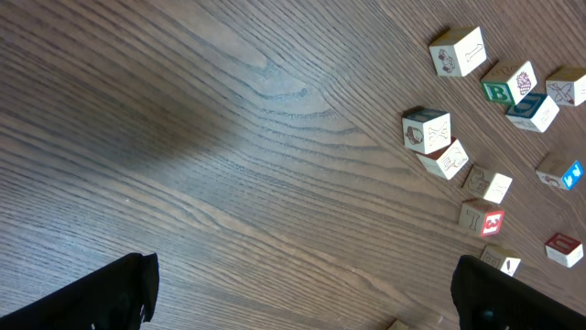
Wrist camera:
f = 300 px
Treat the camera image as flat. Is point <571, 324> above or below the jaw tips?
Below.
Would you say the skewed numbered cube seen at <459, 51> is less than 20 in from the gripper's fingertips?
Yes.
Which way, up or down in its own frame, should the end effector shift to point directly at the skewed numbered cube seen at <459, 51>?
Up.
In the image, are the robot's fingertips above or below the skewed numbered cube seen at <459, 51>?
Below.
